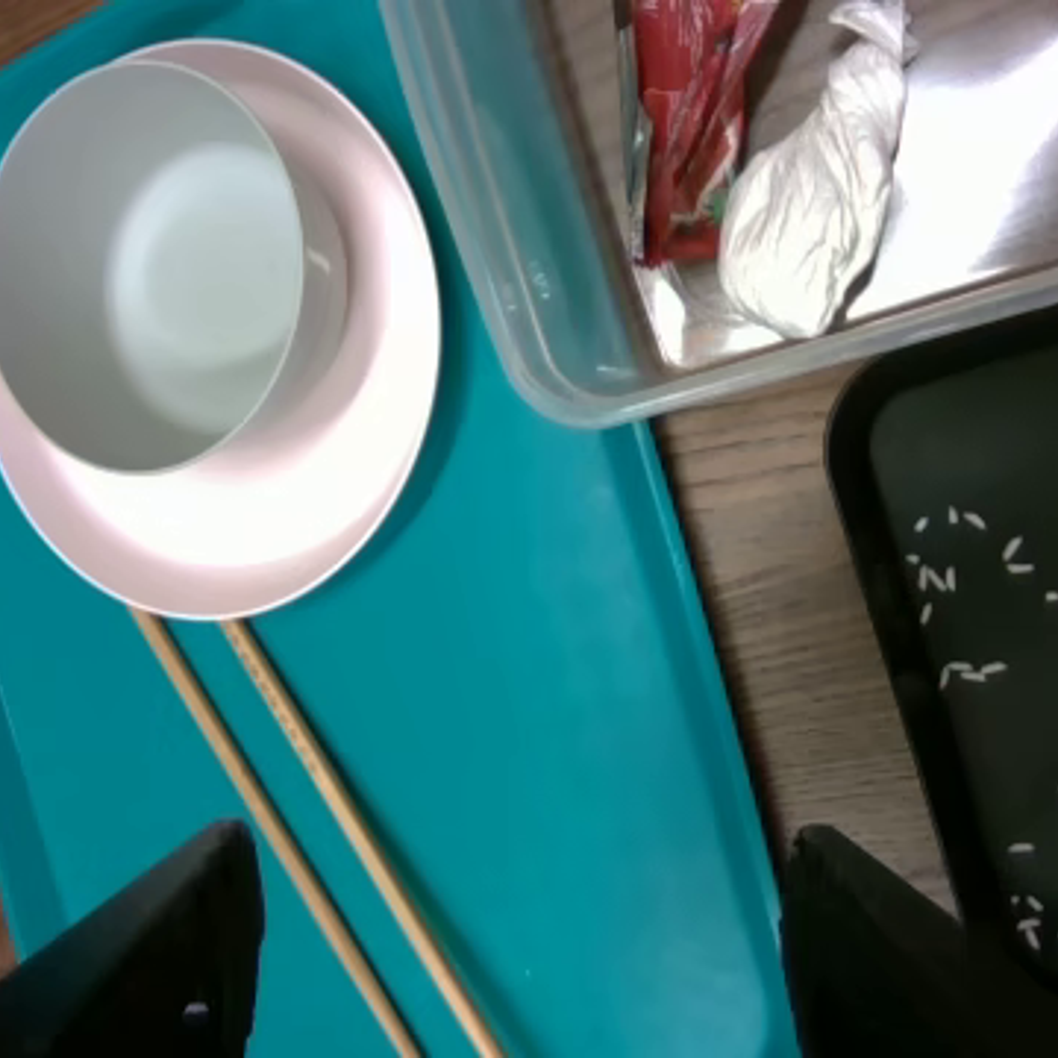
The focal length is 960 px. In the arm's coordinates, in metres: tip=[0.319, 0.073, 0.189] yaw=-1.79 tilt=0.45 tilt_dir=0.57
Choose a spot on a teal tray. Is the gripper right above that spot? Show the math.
Teal tray: at (498, 659)
Where the gripper would land: (738, 569)
Error right in the image ≈ -0.075 m
Error up in the image ≈ -0.033 m
Image right, in the arm's axes = (cos(yaw), sin(yaw)) = (cos(-1.79), sin(-1.79)) = (-0.217, -0.976)
Image up, in the arm's axes = (-sin(yaw), cos(yaw)) = (0.976, -0.217)
Move = error right × image right + error up × image up = -0.075 × (-0.217, -0.976) + (-0.033) × (0.976, -0.217) = (-0.016, 0.080) m
New position = tip + move = (0.319, 0.073) + (-0.016, 0.080) = (0.303, 0.153) m
Distance to move = √((-0.016)² + 0.080²) = 0.082 m
Lined up (within 0.02 m)? 0.082 ≥ 0.02, so no
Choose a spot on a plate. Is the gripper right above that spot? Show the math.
Plate: at (216, 539)
Where the gripper would land: (738, 569)
Error right in the image ≈ -0.178 m
Error up in the image ≈ 0.001 m
Image right, in the arm's axes = (cos(yaw), sin(yaw)) = (cos(-1.79), sin(-1.79)) = (-0.217, -0.976)
Image up, in the arm's axes = (-sin(yaw), cos(yaw)) = (0.976, -0.217)
Move = error right × image right + error up × image up = -0.178 × (-0.217, -0.976) + 0.001 × (0.976, -0.217) = (0.040, 0.174) m
New position = tip + move = (0.319, 0.073) + (0.040, 0.174) = (0.359, 0.247) m
Distance to move = √(0.040² + 0.174²) = 0.179 m
Lined up (within 0.02 m)? 0.179 ≥ 0.02, so no
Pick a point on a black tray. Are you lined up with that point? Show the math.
Black tray: at (980, 424)
Where the gripper would land: (738, 569)
Error right in the image ≈ 0.062 m
Error up in the image ≈ 0.043 m
Image right, in the arm's axes = (cos(yaw), sin(yaw)) = (cos(-1.79), sin(-1.79)) = (-0.217, -0.976)
Image up, in the arm's axes = (-sin(yaw), cos(yaw)) = (0.976, -0.217)
Move = error right × image right + error up × image up = 0.062 × (-0.217, -0.976) + 0.043 × (0.976, -0.217) = (0.029, -0.070) m
New position = tip + move = (0.319, 0.073) + (0.029, -0.070) = (0.348, 0.003) m
Distance to move = √(0.029² + (-0.070)²) = 0.076 m
Lined up (within 0.02 m)? 0.076 ≥ 0.02, so no
